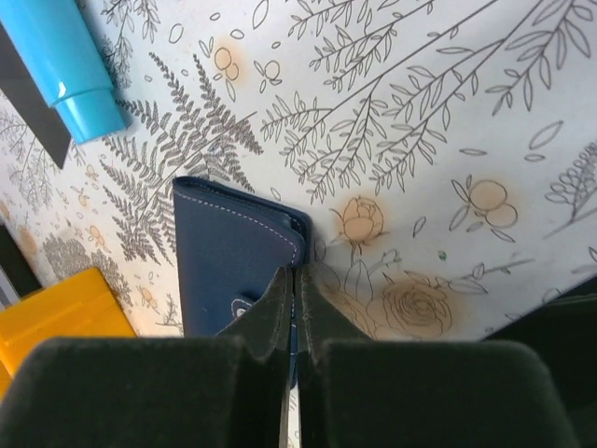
Input: Which one is more in the foreground, point column 336, row 271 or point column 126, row 185? Format: JSON
Output: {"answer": "point column 336, row 271"}
Input: Say how far point column 126, row 185 is from point column 82, row 301. (in mm) Format: JSON
Output: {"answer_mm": 104}
Input: How far away does point column 55, row 253 sit from the point where this was shot? (in mm) Format: JSON
Output: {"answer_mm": 321}
Input: What's the z-distance of point column 171, row 69 from the camera? (in mm) Format: JSON
Output: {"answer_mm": 161}
Input: how far away is point column 400, row 171 from the camera in this shot
(in mm) Format: JSON
Output: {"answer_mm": 122}
